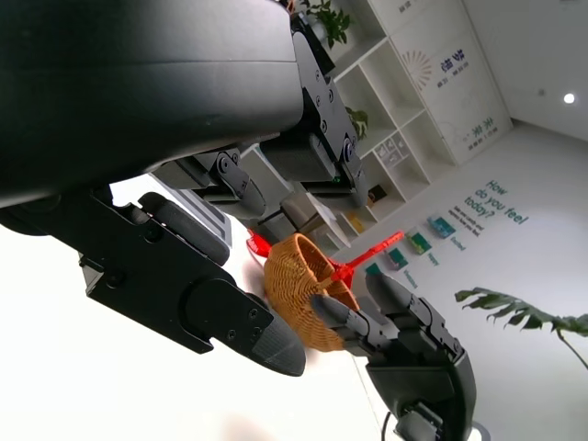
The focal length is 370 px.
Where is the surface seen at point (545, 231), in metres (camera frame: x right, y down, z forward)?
(1.986, 0.086, 2.912)

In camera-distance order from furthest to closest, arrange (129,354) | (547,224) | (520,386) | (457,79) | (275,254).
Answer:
(457,79) > (547,224) > (520,386) > (275,254) > (129,354)

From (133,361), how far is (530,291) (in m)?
3.09

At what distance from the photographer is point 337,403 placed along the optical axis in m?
0.51

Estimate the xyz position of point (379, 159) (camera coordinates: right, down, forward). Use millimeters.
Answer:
(874, -661, 3944)

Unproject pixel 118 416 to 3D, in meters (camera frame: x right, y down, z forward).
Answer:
(-0.111, 0.121, 0.222)

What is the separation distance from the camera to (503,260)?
2.98m

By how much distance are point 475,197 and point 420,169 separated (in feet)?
2.30

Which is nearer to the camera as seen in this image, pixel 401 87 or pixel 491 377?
pixel 491 377

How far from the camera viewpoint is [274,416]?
0.36 metres

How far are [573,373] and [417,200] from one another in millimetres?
2174

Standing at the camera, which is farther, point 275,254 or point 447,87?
point 447,87

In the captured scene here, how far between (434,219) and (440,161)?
2.588ft

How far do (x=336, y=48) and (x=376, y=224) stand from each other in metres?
1.92

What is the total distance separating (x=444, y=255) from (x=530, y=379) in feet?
4.10

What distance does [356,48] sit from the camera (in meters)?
3.54

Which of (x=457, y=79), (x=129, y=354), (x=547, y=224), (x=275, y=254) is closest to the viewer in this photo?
(x=129, y=354)

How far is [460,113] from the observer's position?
3.70 metres

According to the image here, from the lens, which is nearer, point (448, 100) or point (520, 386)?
point (520, 386)

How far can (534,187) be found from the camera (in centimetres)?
321.0

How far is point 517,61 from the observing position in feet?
10.37

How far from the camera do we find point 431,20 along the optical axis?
128.33 inches

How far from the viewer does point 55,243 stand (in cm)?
27.6
